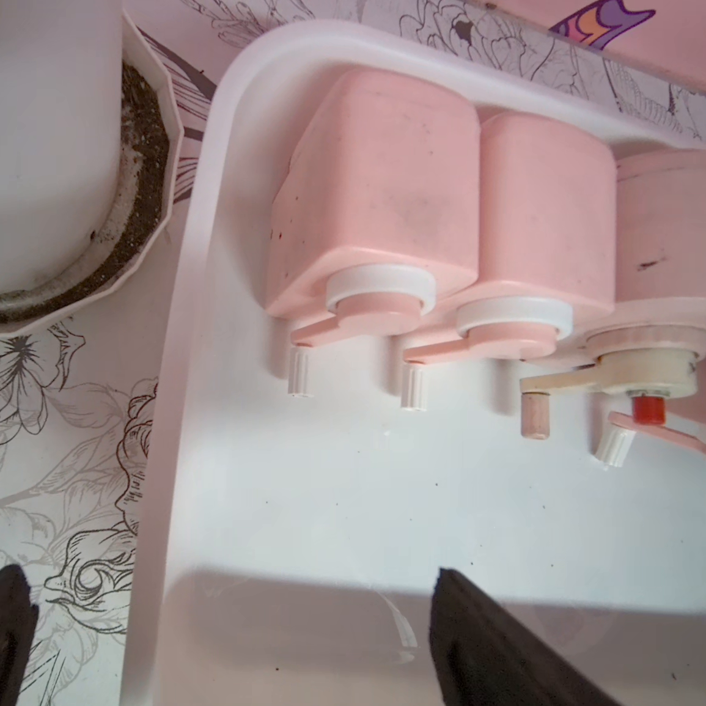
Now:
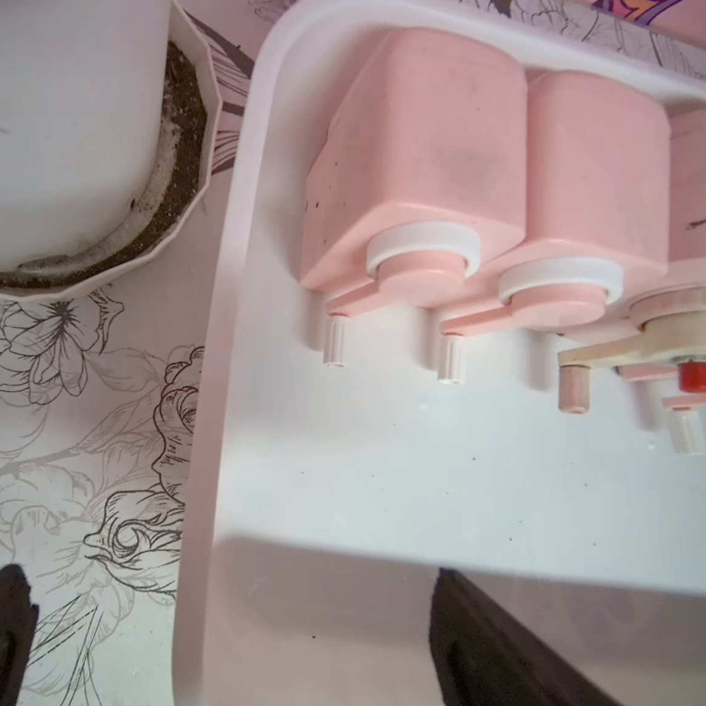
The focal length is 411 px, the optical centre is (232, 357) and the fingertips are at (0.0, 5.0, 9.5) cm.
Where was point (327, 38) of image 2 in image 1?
[287, 74]
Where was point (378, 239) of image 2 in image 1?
[336, 278]
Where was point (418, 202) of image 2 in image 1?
[372, 247]
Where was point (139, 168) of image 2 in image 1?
[96, 203]
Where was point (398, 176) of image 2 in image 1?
[353, 221]
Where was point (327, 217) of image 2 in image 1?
[288, 251]
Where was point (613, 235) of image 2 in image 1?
[561, 276]
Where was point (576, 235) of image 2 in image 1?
[526, 276]
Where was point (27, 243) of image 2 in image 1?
out of view
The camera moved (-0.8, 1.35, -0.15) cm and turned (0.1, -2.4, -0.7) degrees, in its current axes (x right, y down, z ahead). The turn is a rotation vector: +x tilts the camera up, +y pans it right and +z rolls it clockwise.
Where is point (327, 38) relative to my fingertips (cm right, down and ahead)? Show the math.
In image 1: (287, 74)
Lens distortion: small
With the camera's turn undone = (287, 74) rotated by (-0.1, 2.4, 0.7) degrees = (308, 74)
Disparity in y = 74 − 38 = 36 px
Pixels from centre = 74 − 357 = -283 px
Depth = (focal length × move down − pixels from centre × move ahead) / disparity = (411 × 1.35 − (-283) × (-0.15)) / 36 = (554.85 − 42.45) / 36 = 512.4 / 36 = 14.2 cm
Right of the camera ≈ 3.3 cm
Down from the camera ≈ -10.3 cm
Offset = (right, down, depth) − fingertips = (3.3, -10.3, 14.2) − (0.0, 5.0, 9.5) = (3.3, -15.3, 4.7) cm
Between the fingers? no
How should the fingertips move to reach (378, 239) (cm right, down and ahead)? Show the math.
In image 1: (336, 278)
Lens distortion: small
With the camera's turn undone = (336, 278) rotated by (-0.1, 2.4, 0.7) degrees = (355, 279)
Disparity in y = 279 − 239 = 40 px
Pixels from centre = 279 − 357 = -78 px
Depth = (focal length × move down − pixels from centre × move ahead) / disparity = (411 × 1.35 − (-78) × (-0.15)) / 40 = (554.85 − 11.7) / 40 = 543.15 / 40 = 13.6 cm
Right of the camera ≈ 4.8 cm
Down from the camera ≈ -3.7 cm
Offset = (right, down, depth) − fingertips = (4.8, -3.7, 13.6) − (0.0, 5.0, 9.5) = (4.8, -8.7, 4.1) cm
Between the fingers? no
